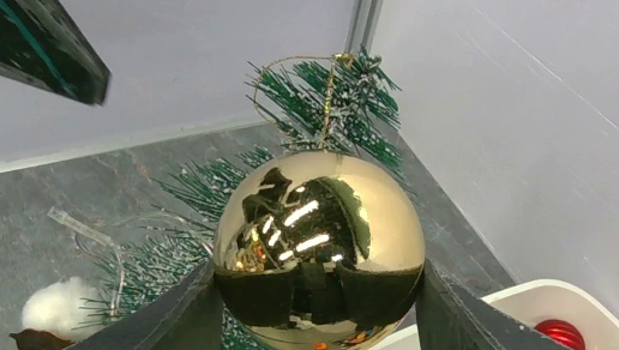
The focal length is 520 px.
Now find how far the surface at (569, 166) is from the surface at (474, 24). (Unit: millimeters) A rough figure will do. Spell it out.
Answer: Two hundred four millimetres.
Compute the depth of the surface at (272, 269) in camera coordinates. (Unit: millimeters) A rough figure will do. Spell it out.
Answer: One hundred twenty-one millimetres.
Judge whether the surface at (456, 186) lies more than 300 millimetres away from the camera. True or false?
Answer: True.
